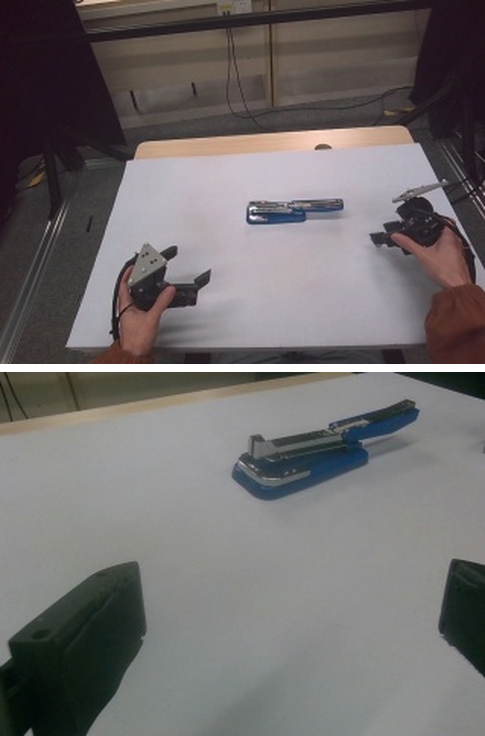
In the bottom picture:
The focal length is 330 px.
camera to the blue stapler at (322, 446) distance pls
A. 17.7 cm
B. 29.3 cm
B. 29.3 cm
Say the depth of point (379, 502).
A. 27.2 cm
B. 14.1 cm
A. 27.2 cm
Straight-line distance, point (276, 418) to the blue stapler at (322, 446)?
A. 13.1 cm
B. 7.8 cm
A. 13.1 cm
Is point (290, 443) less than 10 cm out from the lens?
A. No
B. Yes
A. No
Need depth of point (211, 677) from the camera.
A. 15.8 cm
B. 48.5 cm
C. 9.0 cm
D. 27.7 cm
A. 15.8 cm
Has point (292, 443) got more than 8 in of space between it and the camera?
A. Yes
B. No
A. Yes
